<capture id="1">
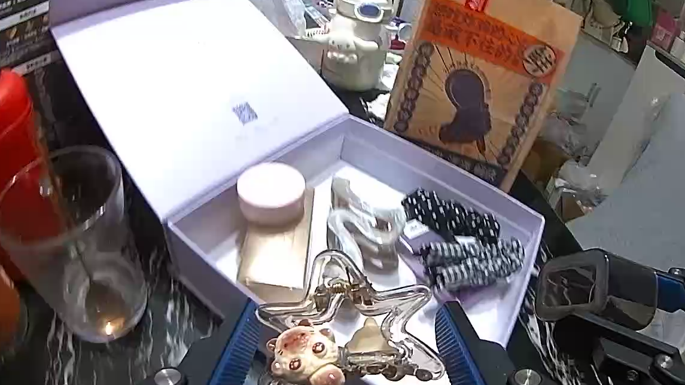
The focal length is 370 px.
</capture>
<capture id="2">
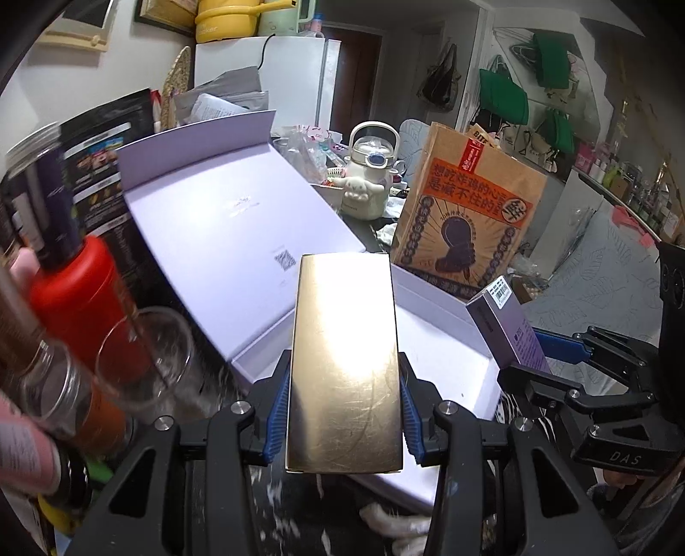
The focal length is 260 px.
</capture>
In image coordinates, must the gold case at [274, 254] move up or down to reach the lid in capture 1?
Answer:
up
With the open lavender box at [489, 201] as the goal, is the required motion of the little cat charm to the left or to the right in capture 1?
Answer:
right
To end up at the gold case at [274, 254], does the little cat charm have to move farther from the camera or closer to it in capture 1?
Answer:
farther
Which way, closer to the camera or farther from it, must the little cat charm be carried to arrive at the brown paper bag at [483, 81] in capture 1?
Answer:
farther
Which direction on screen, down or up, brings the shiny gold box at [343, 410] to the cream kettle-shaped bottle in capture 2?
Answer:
up
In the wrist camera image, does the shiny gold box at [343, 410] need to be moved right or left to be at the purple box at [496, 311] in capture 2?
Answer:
right
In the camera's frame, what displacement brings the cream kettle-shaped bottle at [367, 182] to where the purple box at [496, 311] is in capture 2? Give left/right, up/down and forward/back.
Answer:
right: 40 millimetres; down: 203 millimetres; back: 312 millimetres
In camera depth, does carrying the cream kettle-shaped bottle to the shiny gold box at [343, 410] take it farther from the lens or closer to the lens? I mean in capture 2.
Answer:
closer
